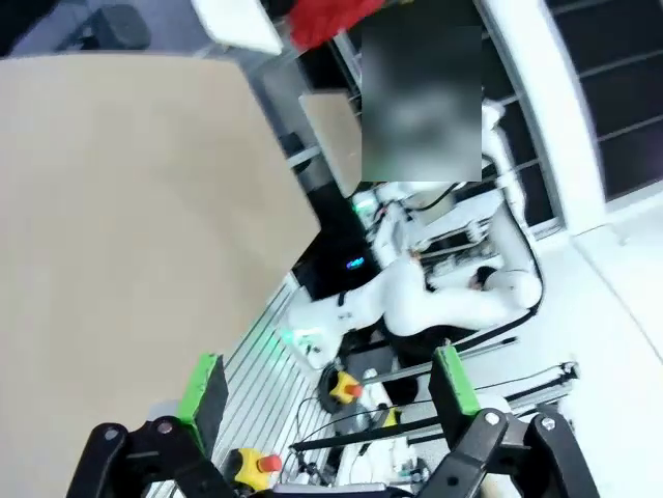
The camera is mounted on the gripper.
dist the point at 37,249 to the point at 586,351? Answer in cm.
340.0 cm
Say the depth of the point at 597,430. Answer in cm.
192.1 cm
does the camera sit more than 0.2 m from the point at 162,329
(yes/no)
yes
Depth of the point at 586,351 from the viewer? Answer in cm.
254.4 cm
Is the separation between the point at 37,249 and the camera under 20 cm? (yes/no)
no
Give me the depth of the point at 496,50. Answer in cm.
354.3 cm
